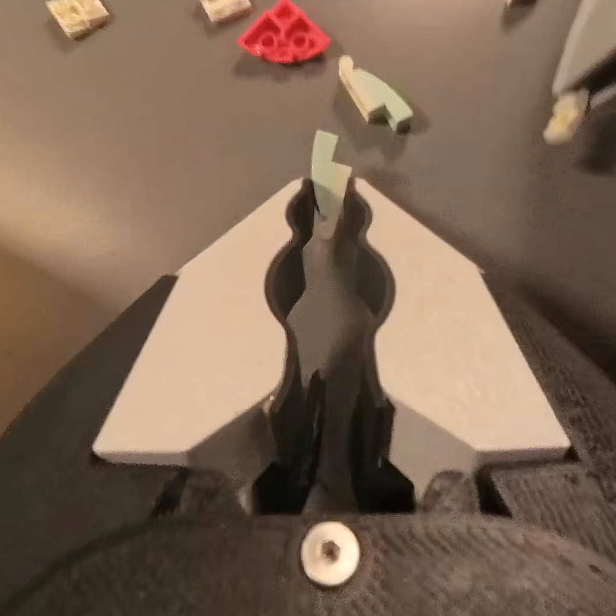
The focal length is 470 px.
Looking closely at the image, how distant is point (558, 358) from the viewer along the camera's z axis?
78 mm

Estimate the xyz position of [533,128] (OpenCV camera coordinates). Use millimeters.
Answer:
(78, -62, 150)

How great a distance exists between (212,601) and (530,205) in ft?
0.463

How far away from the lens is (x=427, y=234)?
0.344 feet

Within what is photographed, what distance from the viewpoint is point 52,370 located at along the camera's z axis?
159 millimetres

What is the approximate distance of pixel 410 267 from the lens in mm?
97

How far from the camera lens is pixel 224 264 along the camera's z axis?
9.9cm

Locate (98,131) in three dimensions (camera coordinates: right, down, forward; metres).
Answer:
(-0.074, -0.065, 0.164)

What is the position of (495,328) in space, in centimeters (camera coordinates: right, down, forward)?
(3.4, 0.3, 8.3)

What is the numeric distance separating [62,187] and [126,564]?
0.145 meters

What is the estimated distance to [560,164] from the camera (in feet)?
0.485

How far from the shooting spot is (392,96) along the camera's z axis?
14.7 cm

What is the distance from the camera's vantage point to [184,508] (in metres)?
0.066

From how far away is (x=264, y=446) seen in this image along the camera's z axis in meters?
0.075
